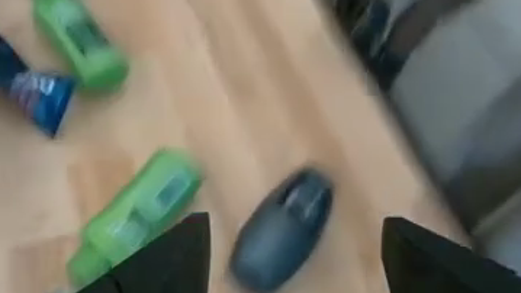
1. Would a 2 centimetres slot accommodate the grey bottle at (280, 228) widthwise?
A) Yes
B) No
B
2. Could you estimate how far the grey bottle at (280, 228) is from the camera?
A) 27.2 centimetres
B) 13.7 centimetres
A
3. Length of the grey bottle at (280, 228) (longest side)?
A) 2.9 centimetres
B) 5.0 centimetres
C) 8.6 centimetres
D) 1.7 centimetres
C
